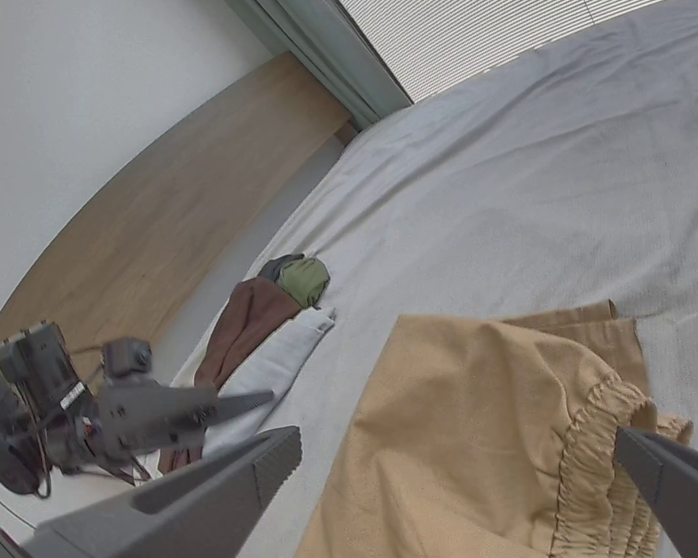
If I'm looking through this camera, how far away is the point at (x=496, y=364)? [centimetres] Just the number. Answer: 19.4
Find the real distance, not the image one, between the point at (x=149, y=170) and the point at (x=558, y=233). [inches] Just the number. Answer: 42.8
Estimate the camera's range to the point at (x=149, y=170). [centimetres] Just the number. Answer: 96.7
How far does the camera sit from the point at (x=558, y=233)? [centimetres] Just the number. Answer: 28.2
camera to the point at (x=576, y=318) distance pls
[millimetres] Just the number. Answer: 207
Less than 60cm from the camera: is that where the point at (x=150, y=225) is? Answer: Nope
